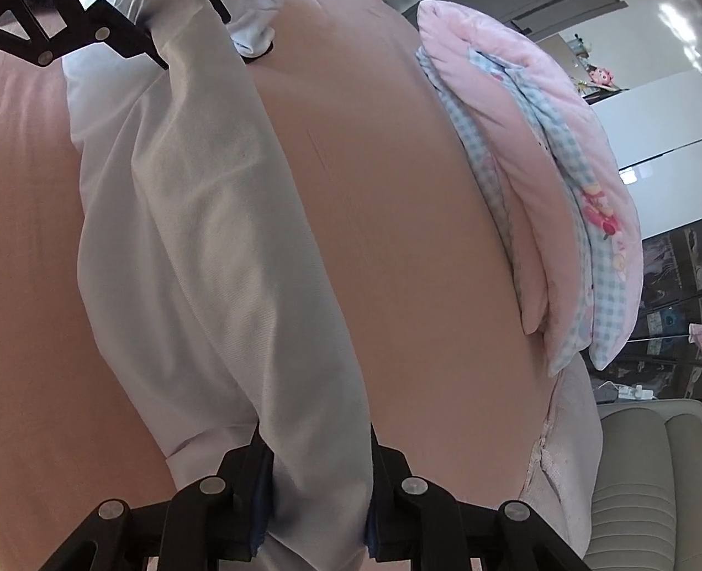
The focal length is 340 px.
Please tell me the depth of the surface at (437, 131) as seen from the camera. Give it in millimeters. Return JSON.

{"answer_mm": 669}

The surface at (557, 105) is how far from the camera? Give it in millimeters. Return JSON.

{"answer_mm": 589}

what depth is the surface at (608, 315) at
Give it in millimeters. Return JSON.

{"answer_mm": 589}

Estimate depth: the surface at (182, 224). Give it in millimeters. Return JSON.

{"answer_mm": 88}

